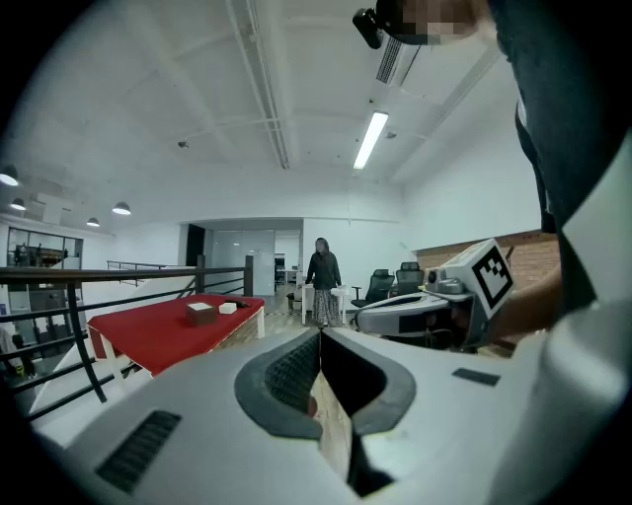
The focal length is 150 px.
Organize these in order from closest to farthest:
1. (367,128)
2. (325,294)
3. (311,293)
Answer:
(367,128) → (325,294) → (311,293)

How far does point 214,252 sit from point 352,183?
527.0 cm

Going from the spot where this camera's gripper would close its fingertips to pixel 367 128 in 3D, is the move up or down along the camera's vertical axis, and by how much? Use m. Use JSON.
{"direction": "up", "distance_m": 1.699}

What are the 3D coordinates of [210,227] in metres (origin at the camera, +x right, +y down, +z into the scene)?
(-3.662, -0.852, 4.440)

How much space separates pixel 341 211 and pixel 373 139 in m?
1.741

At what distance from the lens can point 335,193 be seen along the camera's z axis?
3365 mm

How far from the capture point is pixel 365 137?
5.734 feet

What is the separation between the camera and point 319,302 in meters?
2.383

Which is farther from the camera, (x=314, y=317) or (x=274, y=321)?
(x=274, y=321)

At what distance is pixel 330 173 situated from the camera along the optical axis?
339.2 cm

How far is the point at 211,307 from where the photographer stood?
751 millimetres

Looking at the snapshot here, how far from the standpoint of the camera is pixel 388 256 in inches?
132.03

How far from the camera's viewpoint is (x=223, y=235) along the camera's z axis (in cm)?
503.4

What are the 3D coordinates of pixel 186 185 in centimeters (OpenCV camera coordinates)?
(-362.5, -183.2, 311.2)

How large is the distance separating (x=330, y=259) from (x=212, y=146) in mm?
3618

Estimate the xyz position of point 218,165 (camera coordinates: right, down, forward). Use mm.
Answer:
(-2648, -2336, 3225)

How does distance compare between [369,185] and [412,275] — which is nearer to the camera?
[412,275]

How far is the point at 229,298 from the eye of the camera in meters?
1.342

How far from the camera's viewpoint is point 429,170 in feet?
8.137

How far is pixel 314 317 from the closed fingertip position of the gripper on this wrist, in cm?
253.0

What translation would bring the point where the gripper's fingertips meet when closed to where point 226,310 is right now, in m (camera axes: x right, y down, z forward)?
(-0.647, 0.356, 0.803)

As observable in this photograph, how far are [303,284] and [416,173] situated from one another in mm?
3579

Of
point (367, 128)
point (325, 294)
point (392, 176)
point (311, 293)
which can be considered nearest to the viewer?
point (367, 128)

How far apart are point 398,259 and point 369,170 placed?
2294 millimetres

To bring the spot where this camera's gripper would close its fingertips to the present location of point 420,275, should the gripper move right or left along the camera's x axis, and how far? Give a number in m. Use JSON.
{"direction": "right", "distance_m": 1.855}

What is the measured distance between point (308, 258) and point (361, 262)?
1.218m
